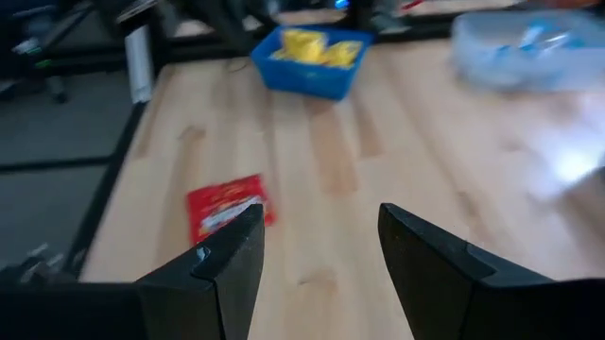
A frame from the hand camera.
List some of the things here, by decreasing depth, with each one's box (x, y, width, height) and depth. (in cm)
- yellow snack packet: [324, 41, 38, 27], 43.7 cm
- yellow snack packet: [282, 29, 45, 34], 43.0 cm
- blue plastic bin: [251, 26, 122, 74], 42.8 cm
- clear plastic container: [453, 10, 152, 82], 40.5 cm
- red snack packet: [186, 175, 89, 70], 31.7 cm

